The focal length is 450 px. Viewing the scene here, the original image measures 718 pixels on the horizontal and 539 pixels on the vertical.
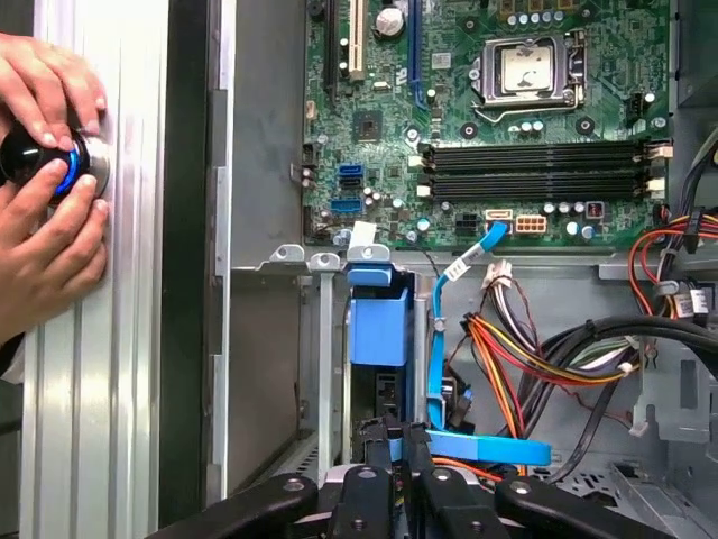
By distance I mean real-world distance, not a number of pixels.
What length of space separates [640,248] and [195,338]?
26.1 cm

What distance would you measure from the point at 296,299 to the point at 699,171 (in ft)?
0.899

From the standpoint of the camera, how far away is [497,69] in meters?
0.298

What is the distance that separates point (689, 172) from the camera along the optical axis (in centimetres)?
28.0

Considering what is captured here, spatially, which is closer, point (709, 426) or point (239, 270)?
point (239, 270)

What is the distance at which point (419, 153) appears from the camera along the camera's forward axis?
12.21 inches

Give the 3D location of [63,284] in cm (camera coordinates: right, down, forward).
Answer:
(-24.7, 0.8, 36.8)

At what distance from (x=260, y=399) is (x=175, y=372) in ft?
0.308

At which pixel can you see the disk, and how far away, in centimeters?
[380, 326], 17.5 centimeters

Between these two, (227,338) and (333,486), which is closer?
(333,486)

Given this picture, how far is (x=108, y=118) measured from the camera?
383 mm

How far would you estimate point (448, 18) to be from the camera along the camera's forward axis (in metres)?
0.310

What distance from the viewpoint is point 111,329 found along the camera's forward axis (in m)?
0.381

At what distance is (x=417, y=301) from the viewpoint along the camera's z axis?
0.183 meters

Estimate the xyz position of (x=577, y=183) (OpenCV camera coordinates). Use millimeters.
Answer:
(141, -59, 285)

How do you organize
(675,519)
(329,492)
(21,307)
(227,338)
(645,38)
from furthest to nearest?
(21,307)
(645,38)
(675,519)
(227,338)
(329,492)

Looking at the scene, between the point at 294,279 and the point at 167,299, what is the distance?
0.152 m

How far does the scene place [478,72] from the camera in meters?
0.301
